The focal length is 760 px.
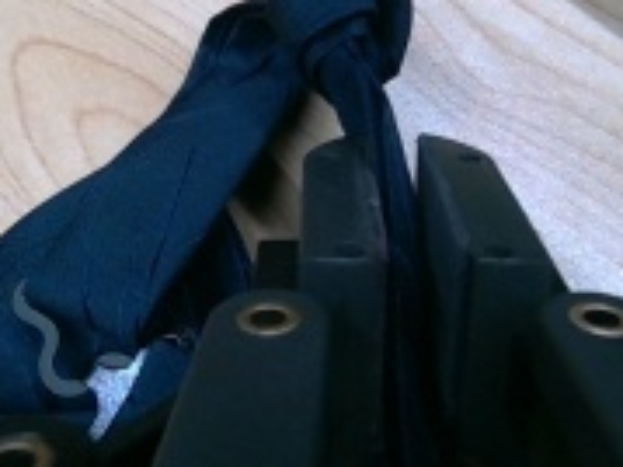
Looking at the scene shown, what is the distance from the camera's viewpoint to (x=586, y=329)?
0.223 ft

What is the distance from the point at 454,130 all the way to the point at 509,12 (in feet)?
0.091

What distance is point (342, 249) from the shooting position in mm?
79

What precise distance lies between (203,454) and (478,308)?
0.109 feet

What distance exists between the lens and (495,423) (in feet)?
0.266

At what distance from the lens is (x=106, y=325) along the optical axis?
3.55 inches

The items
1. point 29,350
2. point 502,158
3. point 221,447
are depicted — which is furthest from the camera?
point 502,158

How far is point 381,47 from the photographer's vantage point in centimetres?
10.5

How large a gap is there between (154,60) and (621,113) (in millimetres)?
84

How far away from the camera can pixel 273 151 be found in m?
0.117

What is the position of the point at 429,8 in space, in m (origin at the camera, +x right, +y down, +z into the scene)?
(0.022, -0.042, 0.140)

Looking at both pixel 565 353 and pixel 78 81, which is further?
pixel 78 81

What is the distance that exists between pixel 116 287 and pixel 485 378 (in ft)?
0.143

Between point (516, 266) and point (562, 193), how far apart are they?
53mm

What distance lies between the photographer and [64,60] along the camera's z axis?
14.2 cm

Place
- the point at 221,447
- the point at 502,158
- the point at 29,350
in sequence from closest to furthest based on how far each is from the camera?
the point at 221,447 → the point at 29,350 → the point at 502,158

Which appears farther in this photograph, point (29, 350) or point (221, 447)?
point (29, 350)

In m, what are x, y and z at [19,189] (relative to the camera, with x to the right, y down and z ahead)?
(-0.050, -0.008, 0.132)

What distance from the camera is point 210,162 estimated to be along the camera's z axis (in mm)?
98

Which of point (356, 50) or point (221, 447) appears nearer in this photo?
point (221, 447)

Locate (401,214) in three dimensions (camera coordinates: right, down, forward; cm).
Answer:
(1.1, -0.2, 9.4)

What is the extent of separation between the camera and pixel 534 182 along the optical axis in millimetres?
124
